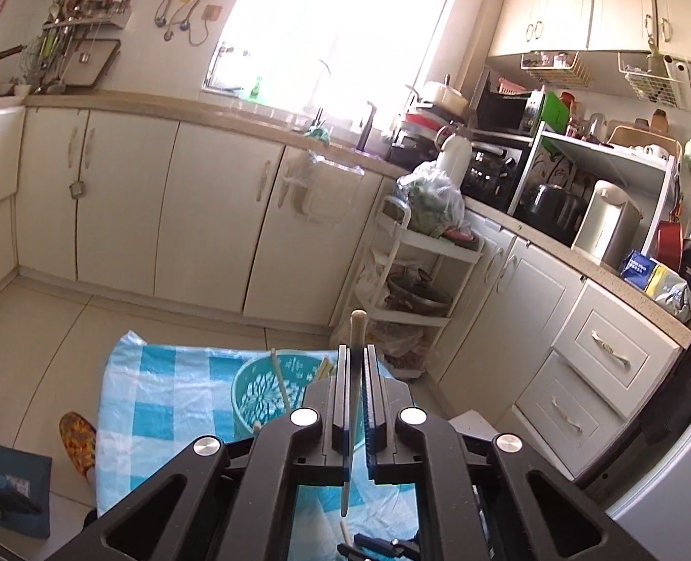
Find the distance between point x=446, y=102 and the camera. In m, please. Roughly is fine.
1.27 m.
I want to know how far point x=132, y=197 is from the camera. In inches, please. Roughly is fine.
34 in.
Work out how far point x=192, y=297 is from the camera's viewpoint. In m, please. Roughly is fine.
1.11 m.
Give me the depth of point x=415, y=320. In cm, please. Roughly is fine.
110 cm.
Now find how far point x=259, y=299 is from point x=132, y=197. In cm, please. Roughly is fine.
62 cm.
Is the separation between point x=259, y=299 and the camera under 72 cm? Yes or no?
No.
